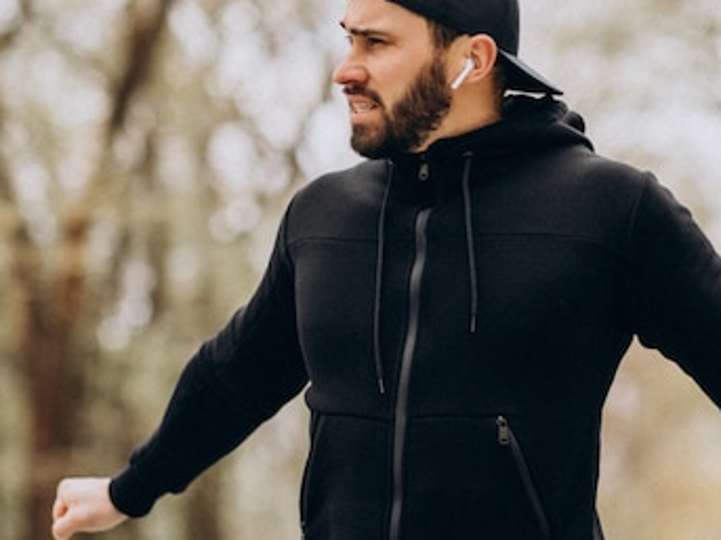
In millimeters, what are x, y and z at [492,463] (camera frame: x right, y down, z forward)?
(214, 313, 2854)

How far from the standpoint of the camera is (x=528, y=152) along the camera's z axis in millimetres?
3098

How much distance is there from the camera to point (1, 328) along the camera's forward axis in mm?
17250

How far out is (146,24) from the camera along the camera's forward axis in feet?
57.5

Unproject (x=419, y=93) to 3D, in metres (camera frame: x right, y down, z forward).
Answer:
(0.10, -0.31, 3.08)

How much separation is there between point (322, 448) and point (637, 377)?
31998mm

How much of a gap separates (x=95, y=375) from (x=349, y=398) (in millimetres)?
15426

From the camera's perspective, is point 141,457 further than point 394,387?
Yes

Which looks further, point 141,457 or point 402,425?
point 141,457

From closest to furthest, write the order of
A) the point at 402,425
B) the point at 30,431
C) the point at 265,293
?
the point at 402,425 → the point at 265,293 → the point at 30,431

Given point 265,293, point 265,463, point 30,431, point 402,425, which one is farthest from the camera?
point 265,463

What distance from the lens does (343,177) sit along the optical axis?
324 cm

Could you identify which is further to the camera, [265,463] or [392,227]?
[265,463]

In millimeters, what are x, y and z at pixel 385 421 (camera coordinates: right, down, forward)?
(42, 250, 2917)

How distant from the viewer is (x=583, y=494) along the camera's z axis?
2.93 metres

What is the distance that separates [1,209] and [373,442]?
1136cm

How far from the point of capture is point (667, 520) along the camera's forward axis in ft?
140

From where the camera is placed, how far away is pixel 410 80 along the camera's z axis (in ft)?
10.1

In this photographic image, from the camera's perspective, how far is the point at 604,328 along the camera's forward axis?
2982mm

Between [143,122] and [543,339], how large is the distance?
15.6 m

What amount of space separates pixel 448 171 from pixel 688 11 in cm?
1473

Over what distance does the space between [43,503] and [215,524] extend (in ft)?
11.0

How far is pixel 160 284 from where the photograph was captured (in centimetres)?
1956
